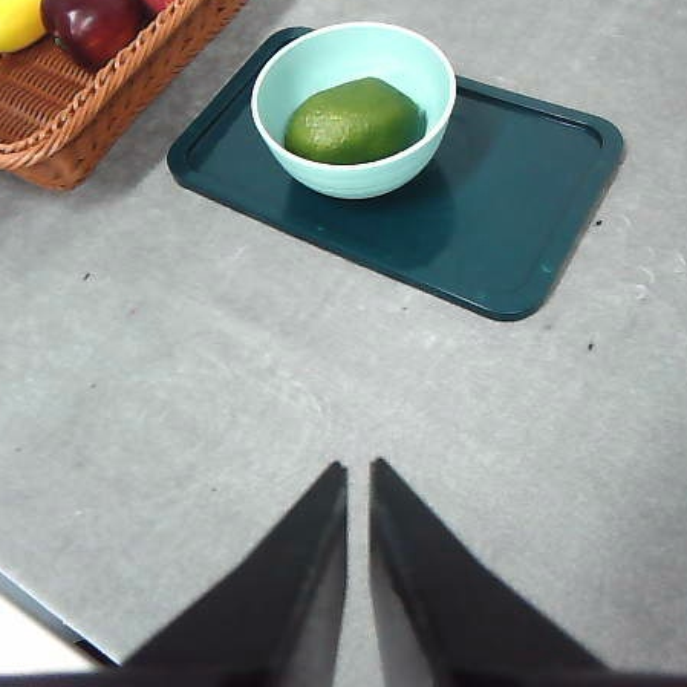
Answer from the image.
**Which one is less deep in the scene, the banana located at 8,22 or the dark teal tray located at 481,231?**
dark teal tray

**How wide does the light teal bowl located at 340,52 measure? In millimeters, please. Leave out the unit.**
119

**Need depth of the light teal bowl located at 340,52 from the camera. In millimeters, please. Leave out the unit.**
434

